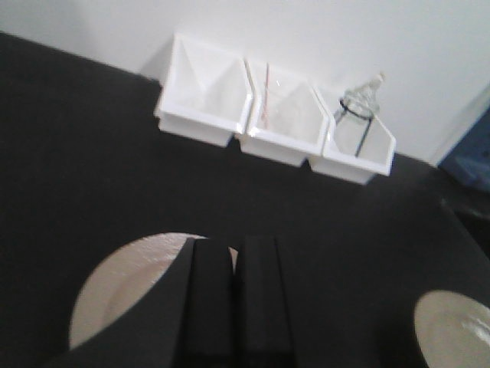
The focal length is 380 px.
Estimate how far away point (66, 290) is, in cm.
39.0
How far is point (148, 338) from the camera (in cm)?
7.0
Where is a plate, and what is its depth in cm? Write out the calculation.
Pixel: (125, 276)
Edges: (69, 329), (169, 233)
Apparent size = sqrt((169 - 69)^2 + (329 - 233)^2) = 139 px
Real size: about 14.5 cm
Distance from the camera = focal length * real size / apparent size = 380 * 14.5 / 139 = 39.6 cm
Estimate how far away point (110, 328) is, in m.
0.074
